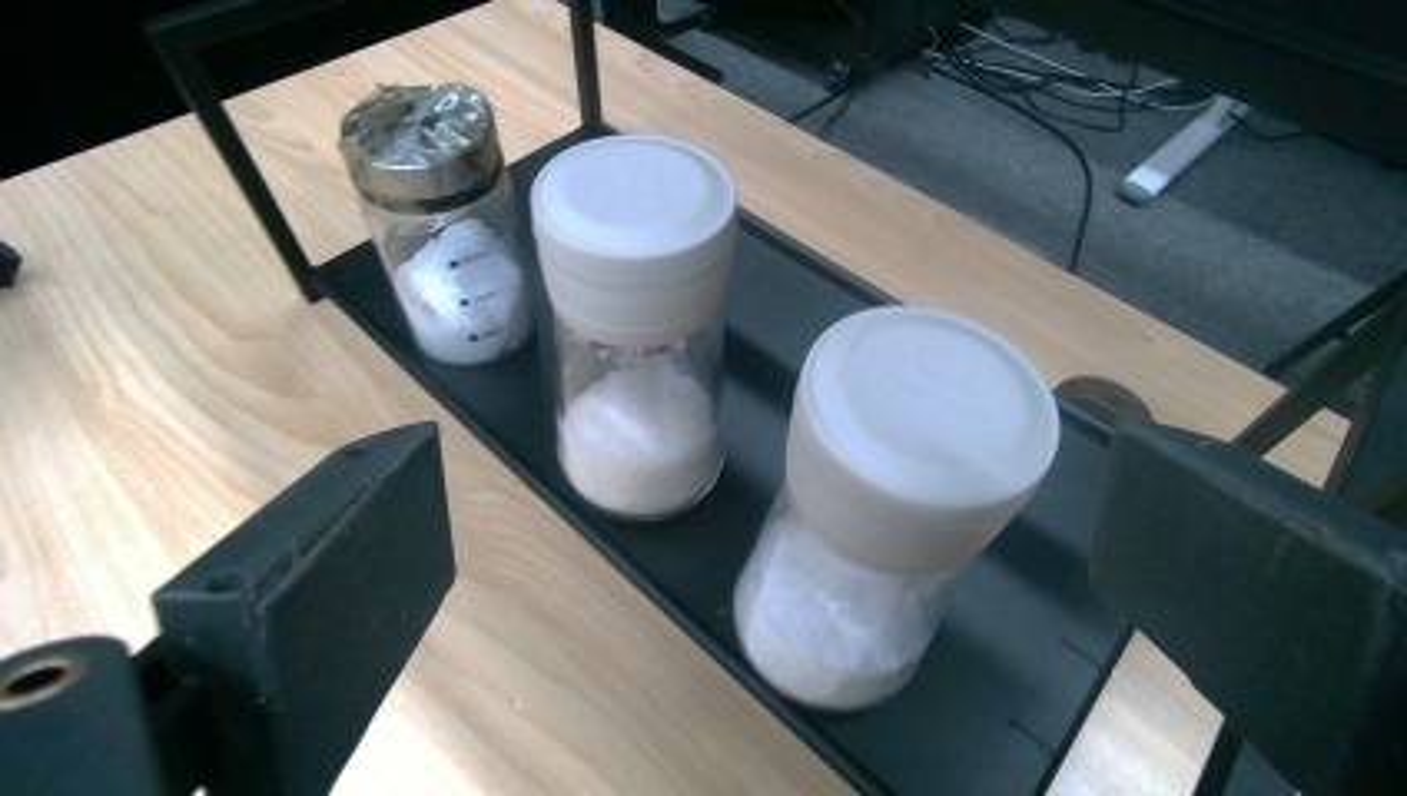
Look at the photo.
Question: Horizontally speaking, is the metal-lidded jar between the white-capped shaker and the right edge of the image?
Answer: No.

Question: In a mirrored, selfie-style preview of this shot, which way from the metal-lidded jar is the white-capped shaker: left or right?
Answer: Left.

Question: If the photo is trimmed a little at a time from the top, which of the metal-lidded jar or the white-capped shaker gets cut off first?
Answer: The metal-lidded jar.

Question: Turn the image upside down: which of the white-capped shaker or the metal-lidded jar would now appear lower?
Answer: The metal-lidded jar.

